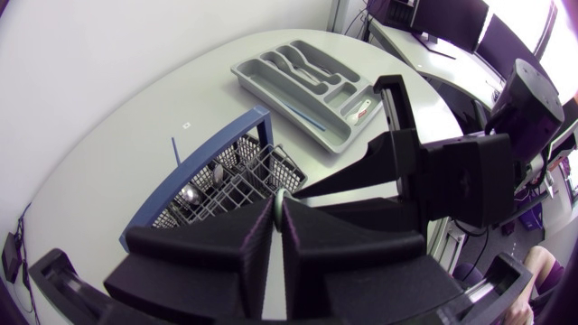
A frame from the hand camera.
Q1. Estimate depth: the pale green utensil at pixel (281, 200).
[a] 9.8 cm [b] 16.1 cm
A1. [a]

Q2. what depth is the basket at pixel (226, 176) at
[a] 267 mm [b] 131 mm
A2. [a]

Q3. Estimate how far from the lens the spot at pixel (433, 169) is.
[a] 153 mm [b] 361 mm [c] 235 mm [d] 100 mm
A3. [d]

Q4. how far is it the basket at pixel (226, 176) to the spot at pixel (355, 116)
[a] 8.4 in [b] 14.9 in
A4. [b]

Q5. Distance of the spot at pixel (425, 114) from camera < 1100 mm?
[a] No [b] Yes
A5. [b]

